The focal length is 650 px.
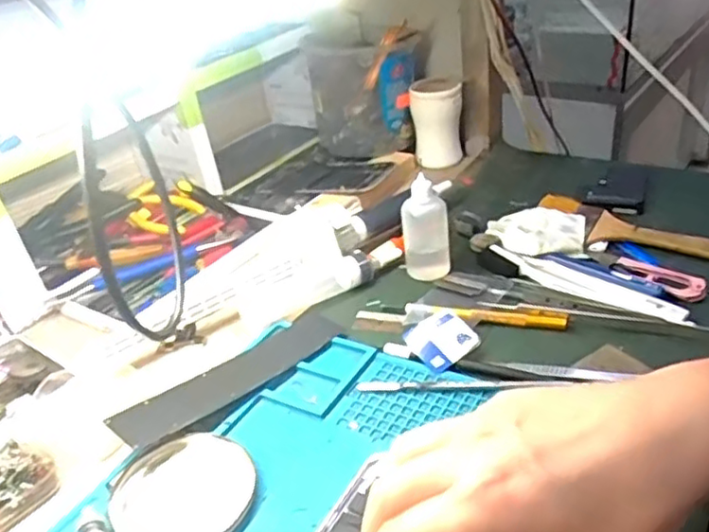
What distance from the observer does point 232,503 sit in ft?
1.14

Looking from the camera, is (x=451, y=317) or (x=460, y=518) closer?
(x=460, y=518)

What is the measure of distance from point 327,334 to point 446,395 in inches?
4.11

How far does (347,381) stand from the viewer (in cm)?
42.1

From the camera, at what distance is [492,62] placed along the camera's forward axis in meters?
0.62

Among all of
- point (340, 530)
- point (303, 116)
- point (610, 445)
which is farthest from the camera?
point (303, 116)

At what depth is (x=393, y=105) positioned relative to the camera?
2.205 feet

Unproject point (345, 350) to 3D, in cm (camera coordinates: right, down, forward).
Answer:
(-0.5, 5.8, 44.2)

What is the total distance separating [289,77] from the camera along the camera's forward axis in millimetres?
776

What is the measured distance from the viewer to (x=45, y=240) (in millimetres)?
580

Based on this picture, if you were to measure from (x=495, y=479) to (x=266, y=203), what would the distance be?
0.47 meters

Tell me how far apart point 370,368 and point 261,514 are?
122 millimetres

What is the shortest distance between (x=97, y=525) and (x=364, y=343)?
0.20 metres

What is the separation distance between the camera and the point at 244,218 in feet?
2.03

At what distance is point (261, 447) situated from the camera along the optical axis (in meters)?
0.38

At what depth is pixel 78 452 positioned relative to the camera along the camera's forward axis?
1.386ft

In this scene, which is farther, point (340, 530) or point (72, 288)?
point (72, 288)

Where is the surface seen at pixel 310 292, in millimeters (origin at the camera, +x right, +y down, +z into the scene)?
(-33, 20, 506)

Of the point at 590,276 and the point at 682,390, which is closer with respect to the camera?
the point at 682,390

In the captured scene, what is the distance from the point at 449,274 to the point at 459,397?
0.453 feet

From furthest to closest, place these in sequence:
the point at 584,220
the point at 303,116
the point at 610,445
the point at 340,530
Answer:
1. the point at 303,116
2. the point at 584,220
3. the point at 340,530
4. the point at 610,445

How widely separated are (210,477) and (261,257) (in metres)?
0.21

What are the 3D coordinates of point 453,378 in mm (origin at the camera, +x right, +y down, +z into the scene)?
(63, 71, 405)
